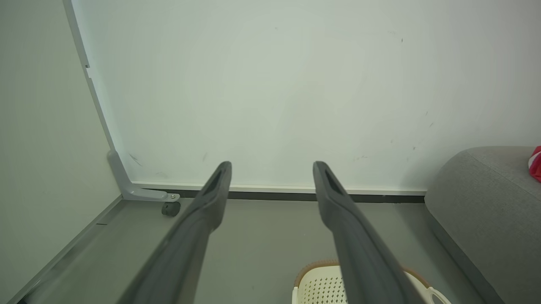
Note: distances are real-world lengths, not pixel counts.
Please determine how far apart pixel (310, 121) and pixel (176, 48) are.
=> About 0.451 metres apart.
Which one is less deep in the scene, pixel (332, 292) or pixel (123, 128)?
=> Pixel (332, 292) is the nearer one.
In three-dimensional space, how far apart are pixel (178, 14) and pixel (452, 216)?
=> That's roughly 0.940 metres.
